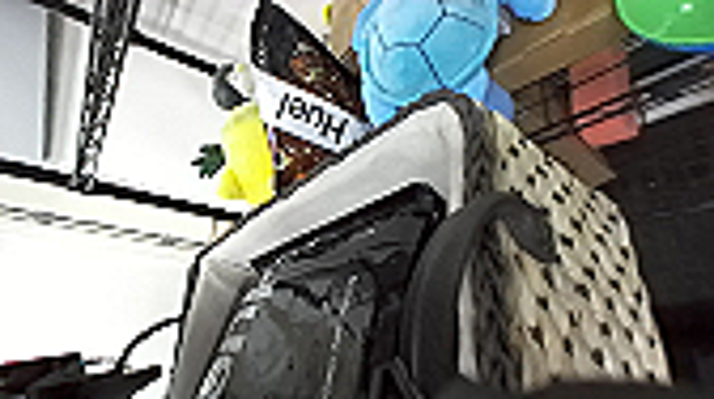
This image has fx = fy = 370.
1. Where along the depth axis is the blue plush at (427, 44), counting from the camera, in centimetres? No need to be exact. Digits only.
38
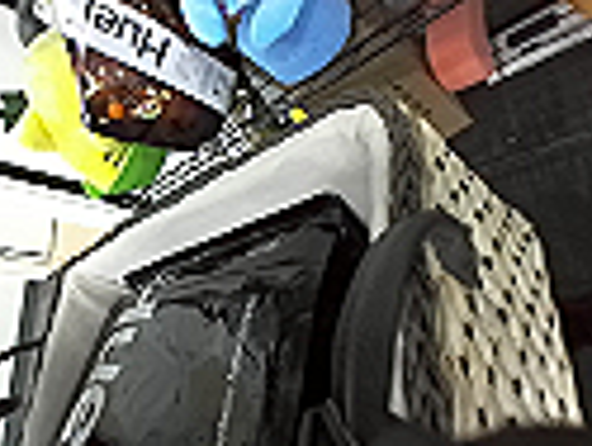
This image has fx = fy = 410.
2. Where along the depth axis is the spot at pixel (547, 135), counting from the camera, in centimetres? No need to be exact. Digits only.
84
